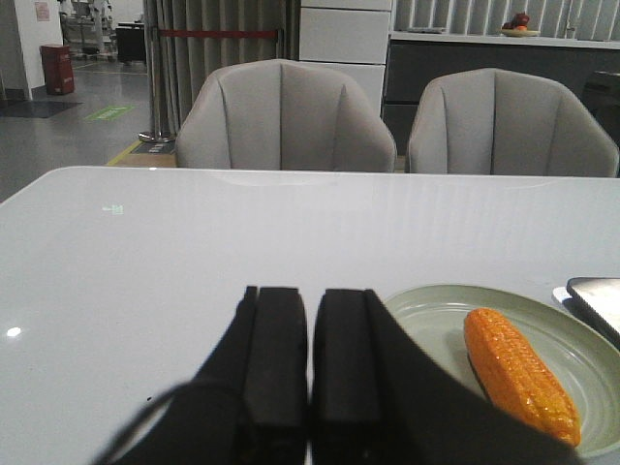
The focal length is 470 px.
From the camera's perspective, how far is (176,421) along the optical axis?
67 mm

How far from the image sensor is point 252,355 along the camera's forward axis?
86 millimetres

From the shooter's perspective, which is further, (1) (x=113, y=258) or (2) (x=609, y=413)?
(1) (x=113, y=258)

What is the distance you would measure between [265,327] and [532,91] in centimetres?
125.9

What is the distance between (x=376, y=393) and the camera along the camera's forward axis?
0.08m

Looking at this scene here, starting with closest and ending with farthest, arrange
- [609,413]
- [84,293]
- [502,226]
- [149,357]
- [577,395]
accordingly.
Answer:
[609,413]
[577,395]
[149,357]
[84,293]
[502,226]

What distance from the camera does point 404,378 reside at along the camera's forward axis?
0.248ft

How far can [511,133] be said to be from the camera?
1.19m

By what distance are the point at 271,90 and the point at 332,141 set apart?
0.19 m

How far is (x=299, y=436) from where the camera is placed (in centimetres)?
7.3

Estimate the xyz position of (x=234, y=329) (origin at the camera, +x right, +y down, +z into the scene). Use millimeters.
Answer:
(-15, 23, 93)

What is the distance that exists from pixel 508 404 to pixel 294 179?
57.6 cm

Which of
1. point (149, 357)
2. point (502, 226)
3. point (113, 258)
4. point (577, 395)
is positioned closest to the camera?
point (577, 395)

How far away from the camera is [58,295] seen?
18.77 inches

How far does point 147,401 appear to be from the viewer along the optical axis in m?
0.35

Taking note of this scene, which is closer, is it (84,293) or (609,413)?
(609,413)

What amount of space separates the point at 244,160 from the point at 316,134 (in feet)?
0.60

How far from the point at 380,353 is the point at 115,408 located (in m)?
0.32

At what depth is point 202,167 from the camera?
1052 mm

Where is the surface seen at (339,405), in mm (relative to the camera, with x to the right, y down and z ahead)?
(5, 32, 78)

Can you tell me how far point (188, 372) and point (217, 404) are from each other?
335mm

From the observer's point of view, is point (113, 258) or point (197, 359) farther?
point (113, 258)

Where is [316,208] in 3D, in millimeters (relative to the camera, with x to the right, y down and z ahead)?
(8, -3, 716)
